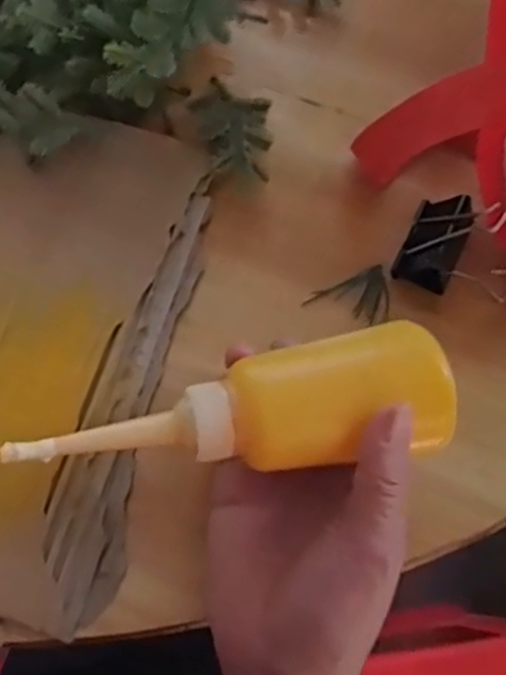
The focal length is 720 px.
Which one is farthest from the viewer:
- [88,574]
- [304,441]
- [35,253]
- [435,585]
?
[435,585]

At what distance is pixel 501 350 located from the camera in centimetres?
38.3

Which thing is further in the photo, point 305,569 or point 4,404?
point 4,404

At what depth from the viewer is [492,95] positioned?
1.086ft

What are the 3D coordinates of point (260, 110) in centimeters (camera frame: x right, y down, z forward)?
(0.5, -12.8, 39.9)

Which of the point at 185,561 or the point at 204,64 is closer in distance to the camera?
the point at 185,561

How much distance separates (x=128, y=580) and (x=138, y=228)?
0.17m

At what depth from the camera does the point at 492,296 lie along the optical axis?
0.39m

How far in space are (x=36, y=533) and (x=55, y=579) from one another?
2.1cm

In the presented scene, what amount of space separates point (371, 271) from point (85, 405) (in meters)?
0.16

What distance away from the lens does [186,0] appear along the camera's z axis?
0.38m

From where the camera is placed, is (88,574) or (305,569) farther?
(88,574)

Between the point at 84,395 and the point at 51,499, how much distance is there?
49mm

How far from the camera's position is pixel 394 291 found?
385 mm

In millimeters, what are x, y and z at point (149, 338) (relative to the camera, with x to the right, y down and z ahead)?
(-52, 0, 361)

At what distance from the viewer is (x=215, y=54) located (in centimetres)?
45.0

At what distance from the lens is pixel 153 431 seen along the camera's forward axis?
28.1cm

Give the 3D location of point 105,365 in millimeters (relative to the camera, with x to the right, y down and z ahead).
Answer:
(-72, 14, 353)

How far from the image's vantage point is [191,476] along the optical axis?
33.9cm

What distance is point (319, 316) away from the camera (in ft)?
1.24

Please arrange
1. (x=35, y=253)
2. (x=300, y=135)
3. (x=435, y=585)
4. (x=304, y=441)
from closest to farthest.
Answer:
1. (x=304, y=441)
2. (x=35, y=253)
3. (x=300, y=135)
4. (x=435, y=585)

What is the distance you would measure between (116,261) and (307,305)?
103 mm

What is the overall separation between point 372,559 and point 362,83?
28.8 centimetres
